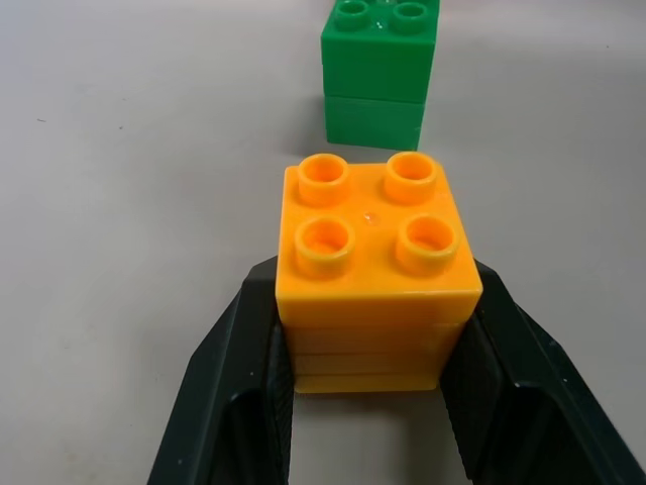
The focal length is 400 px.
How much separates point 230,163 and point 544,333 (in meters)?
0.084

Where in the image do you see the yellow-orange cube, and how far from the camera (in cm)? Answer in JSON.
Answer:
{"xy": [373, 263], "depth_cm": 6.5}

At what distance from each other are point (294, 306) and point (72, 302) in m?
0.055

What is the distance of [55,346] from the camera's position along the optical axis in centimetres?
8.0

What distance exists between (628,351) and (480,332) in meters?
0.030

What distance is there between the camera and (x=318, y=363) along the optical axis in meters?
0.077

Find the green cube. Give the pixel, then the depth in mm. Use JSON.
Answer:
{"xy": [381, 77], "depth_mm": 93}

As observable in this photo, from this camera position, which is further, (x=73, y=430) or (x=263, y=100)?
(x=263, y=100)

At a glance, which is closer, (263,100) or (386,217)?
(386,217)

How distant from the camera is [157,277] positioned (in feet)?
0.285

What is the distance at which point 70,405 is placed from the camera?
0.073m

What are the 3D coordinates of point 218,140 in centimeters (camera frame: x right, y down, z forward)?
(-3.0, -3.0, 11.4)

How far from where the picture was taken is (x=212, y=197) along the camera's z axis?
10.0 centimetres

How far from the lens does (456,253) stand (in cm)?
6.6

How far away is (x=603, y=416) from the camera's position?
0.056m

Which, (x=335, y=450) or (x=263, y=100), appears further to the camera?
(x=263, y=100)

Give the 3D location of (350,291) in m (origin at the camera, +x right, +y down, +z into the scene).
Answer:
(0.004, 0.007, 0.062)

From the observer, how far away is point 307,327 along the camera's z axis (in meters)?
0.068

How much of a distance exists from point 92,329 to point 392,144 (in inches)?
3.36
